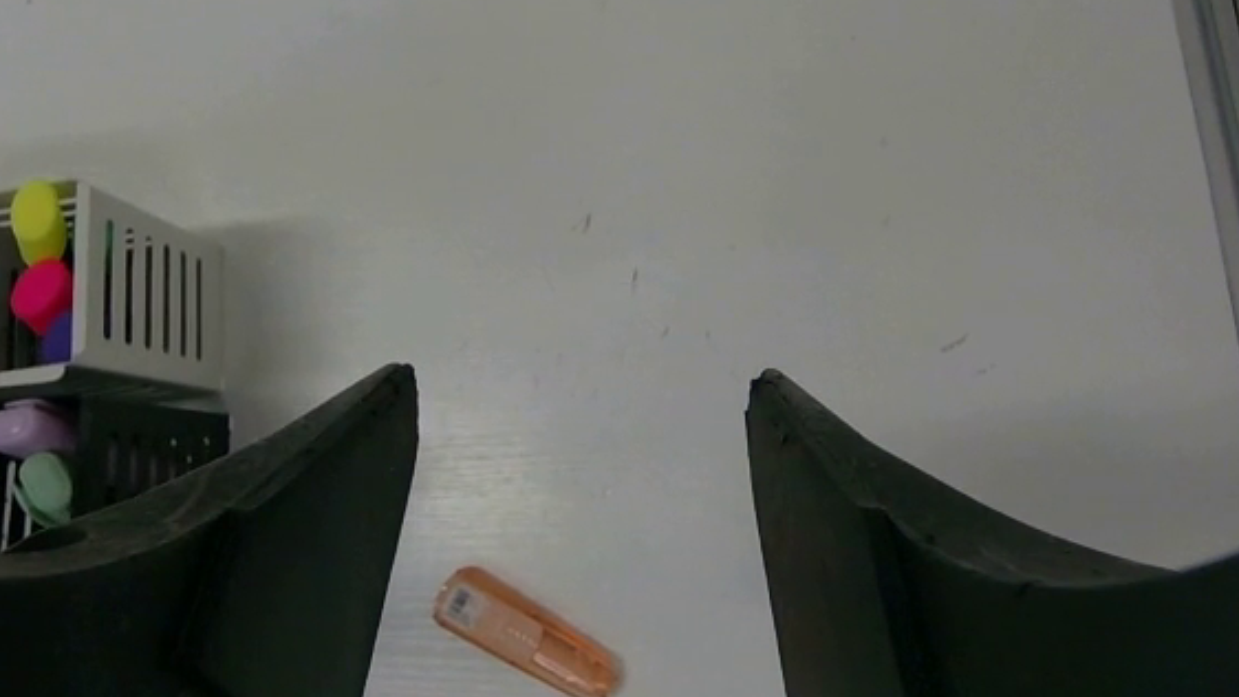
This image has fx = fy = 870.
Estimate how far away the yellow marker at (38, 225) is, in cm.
34.1
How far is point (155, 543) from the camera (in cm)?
7.3
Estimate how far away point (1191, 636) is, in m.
0.040
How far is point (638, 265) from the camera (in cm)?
41.6
